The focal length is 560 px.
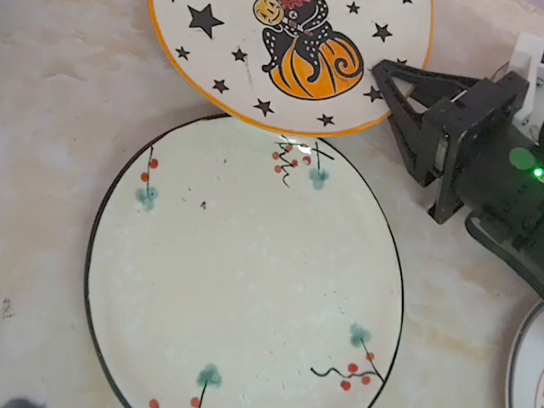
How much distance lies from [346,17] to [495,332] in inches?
9.77

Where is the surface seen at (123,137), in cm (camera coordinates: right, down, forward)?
(-9.8, -4.3, 37.7)

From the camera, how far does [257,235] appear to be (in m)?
0.38

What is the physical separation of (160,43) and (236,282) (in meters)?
0.16

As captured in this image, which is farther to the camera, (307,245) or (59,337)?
(307,245)

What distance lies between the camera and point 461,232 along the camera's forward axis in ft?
1.43

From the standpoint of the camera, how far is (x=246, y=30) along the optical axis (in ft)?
1.34

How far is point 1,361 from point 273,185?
18.2cm

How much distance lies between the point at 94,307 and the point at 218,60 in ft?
0.56

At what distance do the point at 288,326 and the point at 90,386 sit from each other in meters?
0.12

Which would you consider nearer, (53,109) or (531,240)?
(531,240)

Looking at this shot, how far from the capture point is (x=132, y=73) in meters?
0.39

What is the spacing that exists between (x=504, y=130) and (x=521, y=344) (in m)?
0.15

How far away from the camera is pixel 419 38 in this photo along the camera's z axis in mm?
425

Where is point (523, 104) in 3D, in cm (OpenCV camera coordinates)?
(16.7, -6.2, 35.8)

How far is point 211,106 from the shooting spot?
1.322 feet

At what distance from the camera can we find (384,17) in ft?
1.41

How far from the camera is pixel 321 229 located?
1.289 ft

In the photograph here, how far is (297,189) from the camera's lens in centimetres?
39.4

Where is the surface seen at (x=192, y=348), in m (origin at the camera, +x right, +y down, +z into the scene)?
(-0.046, 0.076, 0.350)
